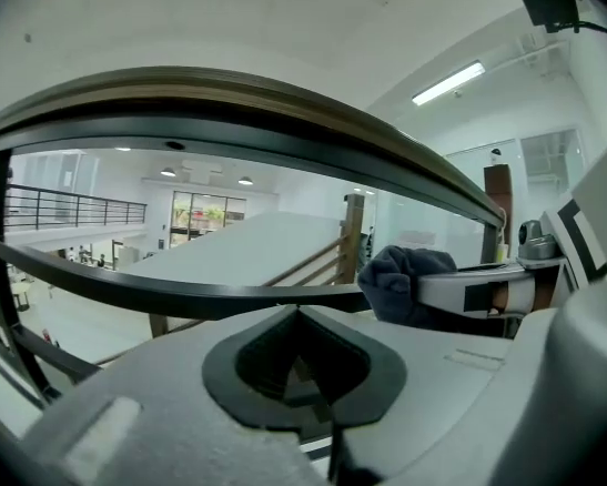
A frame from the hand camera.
Query: The point at (418, 97) and the point at (437, 226): which of them is farther from the lens?
Result: point at (437, 226)
Query: The point at (402, 224) and the point at (317, 245): which of them is farther from the lens?
Result: point at (402, 224)
Query: The point at (326, 185) and the point at (172, 264): which of them is farther from the lens?
Result: point at (326, 185)
Query: From where this photo was taken, how far away is the point at (341, 236) (metres)?
Result: 1.87
Query: Estimate how far the point at (437, 226) lies from the point at (172, 264) in the physical scene. (in metres)
Result: 3.75
Query: need distance the point at (418, 97) to the point at (402, 224)
(in metres)
Result: 2.35
